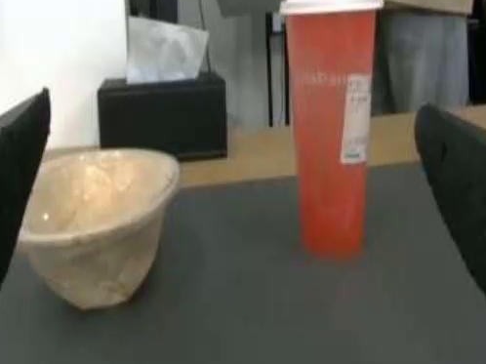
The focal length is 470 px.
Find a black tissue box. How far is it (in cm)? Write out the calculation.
Pixel: (177, 120)
Edges: (98, 122), (225, 115)
Span in pixels = √((225 - 98)² + (122 - 115)²) = 127 px
True span ≈ 19.2 cm
Depth = focal length · true span / span in pixels = 470 · 19.2 / 127 = 71.1 cm
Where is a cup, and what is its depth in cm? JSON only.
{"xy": [330, 15], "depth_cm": 39.1}
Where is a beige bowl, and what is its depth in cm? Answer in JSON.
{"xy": [86, 232], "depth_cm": 32.4}
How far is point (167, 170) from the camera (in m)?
0.457
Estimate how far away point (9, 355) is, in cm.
34.9
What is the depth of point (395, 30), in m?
1.280
